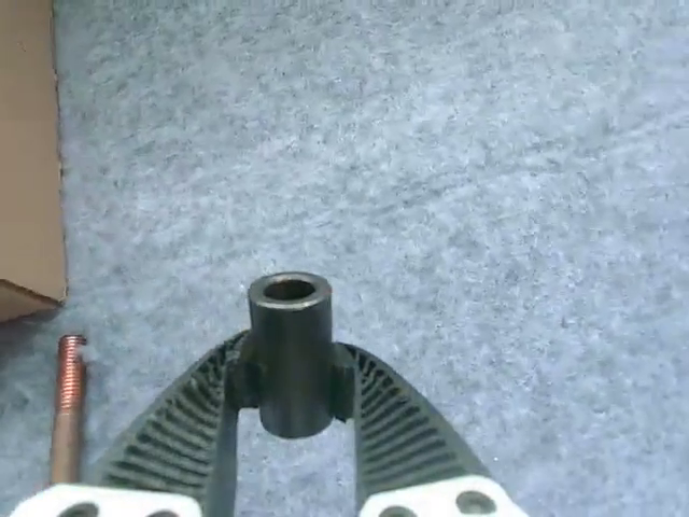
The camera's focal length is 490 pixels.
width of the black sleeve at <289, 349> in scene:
2 centimeters
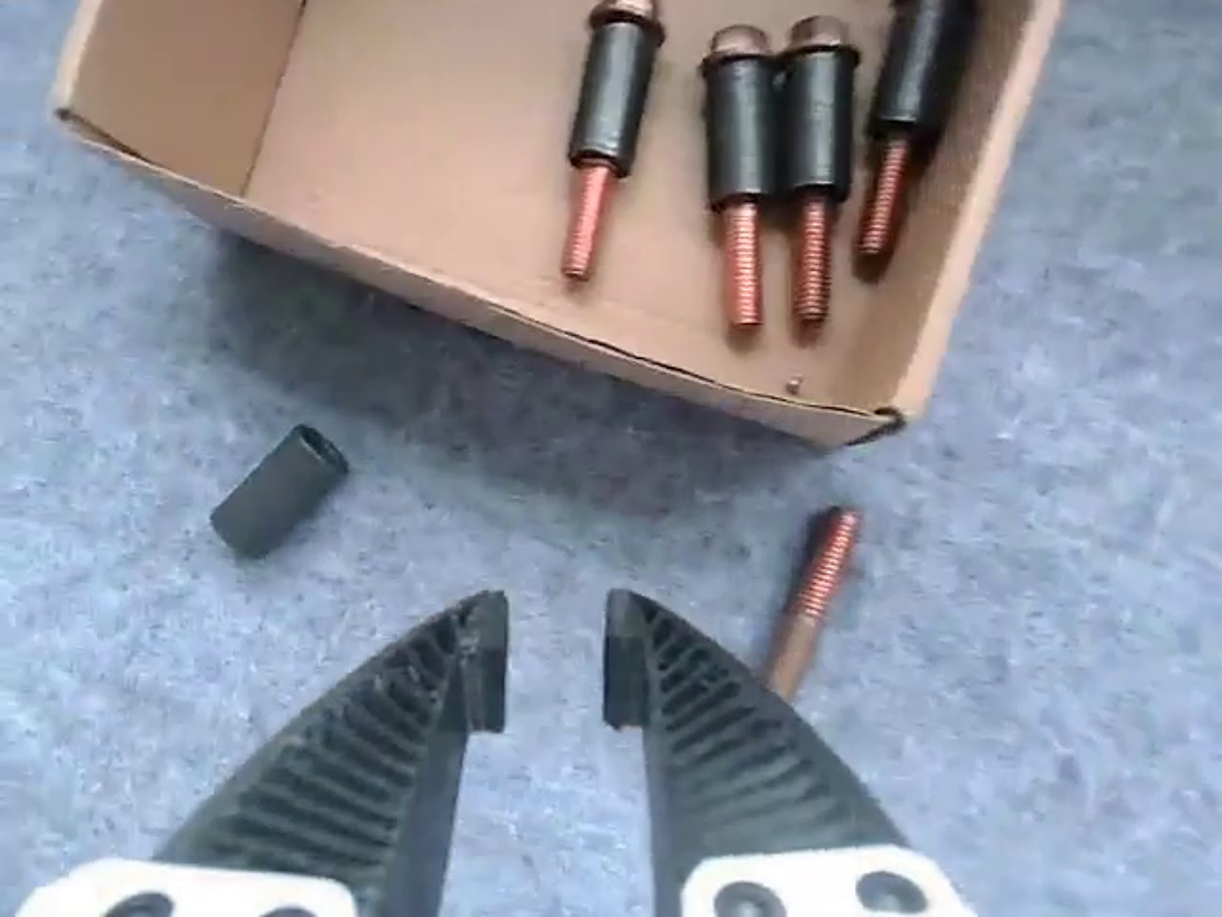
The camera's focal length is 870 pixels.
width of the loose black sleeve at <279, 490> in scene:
2 centimeters
